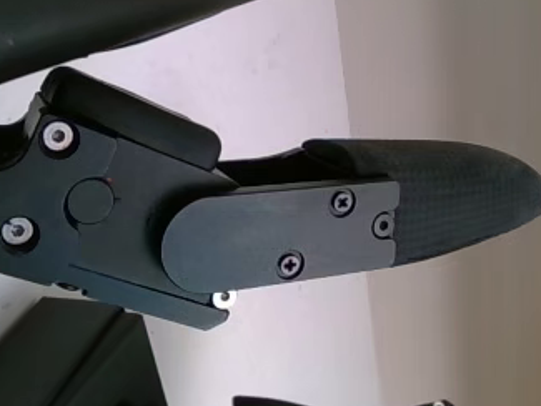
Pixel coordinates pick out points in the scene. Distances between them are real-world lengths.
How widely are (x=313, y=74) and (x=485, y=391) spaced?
295mm

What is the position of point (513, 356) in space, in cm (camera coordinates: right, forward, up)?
(17.4, 48.9, -11.0)

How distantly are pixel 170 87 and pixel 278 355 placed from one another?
166mm

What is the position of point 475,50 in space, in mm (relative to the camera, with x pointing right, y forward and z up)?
(121, 384, 90)

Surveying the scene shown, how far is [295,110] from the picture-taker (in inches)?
13.79

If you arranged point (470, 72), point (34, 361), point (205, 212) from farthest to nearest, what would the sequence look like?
point (470, 72)
point (34, 361)
point (205, 212)

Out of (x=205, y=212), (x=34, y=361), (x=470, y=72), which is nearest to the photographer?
(x=205, y=212)

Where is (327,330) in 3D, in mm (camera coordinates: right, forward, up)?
(34, 414, -78)

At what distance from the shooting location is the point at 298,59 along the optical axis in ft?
1.151

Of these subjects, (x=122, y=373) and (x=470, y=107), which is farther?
(x=470, y=107)

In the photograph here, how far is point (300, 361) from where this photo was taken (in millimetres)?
376

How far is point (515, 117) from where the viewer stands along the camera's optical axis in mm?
395

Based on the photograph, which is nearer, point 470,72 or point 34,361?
point 34,361

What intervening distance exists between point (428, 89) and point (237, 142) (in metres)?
0.167

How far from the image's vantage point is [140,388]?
0.183m

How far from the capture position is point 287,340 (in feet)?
1.169

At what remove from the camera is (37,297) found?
18.3cm

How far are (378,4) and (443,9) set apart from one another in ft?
0.126

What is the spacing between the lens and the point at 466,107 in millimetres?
404

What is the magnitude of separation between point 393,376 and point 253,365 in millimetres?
253

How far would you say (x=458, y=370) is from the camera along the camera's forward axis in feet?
1.690

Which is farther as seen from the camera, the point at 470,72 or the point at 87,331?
the point at 470,72

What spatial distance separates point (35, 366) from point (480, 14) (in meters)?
0.314
